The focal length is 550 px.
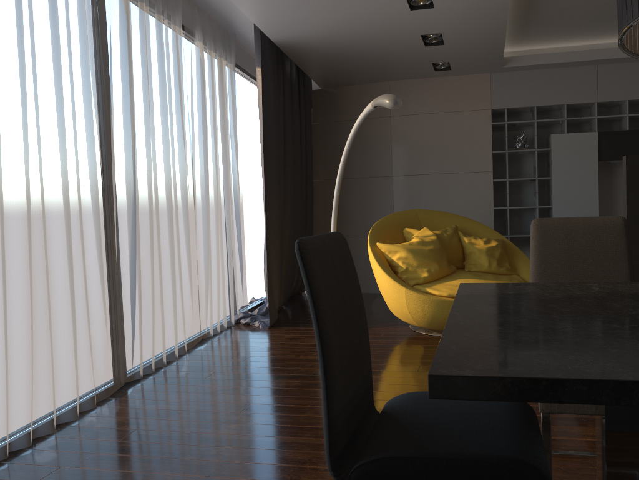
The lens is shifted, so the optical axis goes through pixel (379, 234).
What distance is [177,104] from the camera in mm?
3997

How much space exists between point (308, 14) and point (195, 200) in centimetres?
166

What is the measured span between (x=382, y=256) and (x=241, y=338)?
133 centimetres

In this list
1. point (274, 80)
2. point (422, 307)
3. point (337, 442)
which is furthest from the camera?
point (274, 80)

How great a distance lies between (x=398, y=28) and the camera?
4.53m

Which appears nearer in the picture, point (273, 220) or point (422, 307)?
point (422, 307)

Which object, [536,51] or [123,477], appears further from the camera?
[536,51]

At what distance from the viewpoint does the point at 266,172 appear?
5018mm

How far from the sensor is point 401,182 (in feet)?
21.1

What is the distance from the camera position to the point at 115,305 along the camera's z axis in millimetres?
3187

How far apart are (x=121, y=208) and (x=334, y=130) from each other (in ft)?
12.1

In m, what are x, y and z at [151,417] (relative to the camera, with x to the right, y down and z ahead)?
(-1.17, 0.93, 2.81)

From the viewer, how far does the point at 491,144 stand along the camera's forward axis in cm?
622

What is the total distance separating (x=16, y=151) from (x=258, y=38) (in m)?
2.74

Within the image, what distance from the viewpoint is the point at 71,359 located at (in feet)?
9.05

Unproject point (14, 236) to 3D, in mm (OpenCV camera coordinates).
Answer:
(-1628, 9, 2443)

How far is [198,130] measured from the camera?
4388 millimetres

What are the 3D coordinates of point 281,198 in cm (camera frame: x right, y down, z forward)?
(-98, -36, 545)

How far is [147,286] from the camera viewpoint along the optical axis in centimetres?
354

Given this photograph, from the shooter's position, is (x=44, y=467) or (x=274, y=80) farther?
(x=274, y=80)

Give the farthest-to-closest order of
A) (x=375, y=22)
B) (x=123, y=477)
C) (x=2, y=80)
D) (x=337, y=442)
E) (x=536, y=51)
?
(x=536, y=51), (x=375, y=22), (x=2, y=80), (x=123, y=477), (x=337, y=442)

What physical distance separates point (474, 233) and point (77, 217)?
3.38 m

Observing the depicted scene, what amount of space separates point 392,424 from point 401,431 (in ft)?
0.21
